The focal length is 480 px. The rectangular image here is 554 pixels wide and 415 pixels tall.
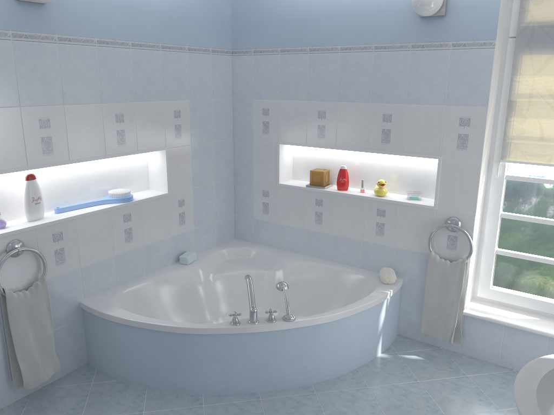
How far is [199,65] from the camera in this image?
142 inches

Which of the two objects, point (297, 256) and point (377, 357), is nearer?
point (377, 357)

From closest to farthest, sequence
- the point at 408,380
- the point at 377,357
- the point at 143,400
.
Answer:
1. the point at 143,400
2. the point at 408,380
3. the point at 377,357

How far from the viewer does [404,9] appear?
3052mm

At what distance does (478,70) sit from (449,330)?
1685mm

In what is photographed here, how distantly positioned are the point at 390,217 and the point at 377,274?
0.44 meters

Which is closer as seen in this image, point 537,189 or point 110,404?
point 110,404

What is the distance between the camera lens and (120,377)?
2984 millimetres

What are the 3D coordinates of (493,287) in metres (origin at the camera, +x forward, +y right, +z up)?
(3.29, 1.48, -0.55)

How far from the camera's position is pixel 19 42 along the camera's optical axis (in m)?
2.51

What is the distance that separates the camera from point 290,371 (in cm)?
290

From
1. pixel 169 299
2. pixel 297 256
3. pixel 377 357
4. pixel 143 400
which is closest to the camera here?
pixel 143 400

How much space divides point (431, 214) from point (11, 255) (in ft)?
8.38

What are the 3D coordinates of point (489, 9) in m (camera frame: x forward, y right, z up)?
(2.78, 1.23, 1.15)

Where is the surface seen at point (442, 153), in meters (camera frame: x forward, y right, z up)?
(3.10, 1.07, 0.35)

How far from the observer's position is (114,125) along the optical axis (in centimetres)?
307

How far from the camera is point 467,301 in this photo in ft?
10.8

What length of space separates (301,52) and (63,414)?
2.80m

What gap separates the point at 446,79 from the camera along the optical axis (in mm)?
2992

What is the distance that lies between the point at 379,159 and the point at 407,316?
116 cm

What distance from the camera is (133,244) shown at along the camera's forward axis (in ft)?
10.9

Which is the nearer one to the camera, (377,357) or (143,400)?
(143,400)

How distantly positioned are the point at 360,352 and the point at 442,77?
1.83 meters
